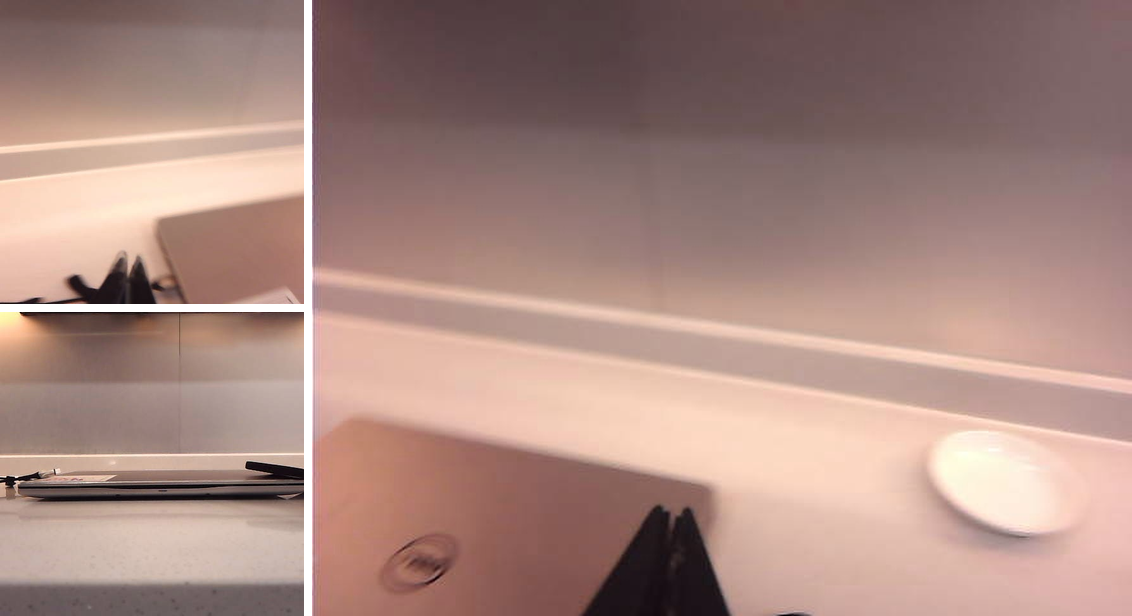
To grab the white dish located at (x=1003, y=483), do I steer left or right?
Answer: Right, no doubt.
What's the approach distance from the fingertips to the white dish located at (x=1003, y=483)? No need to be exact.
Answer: I'd say 25 cm.
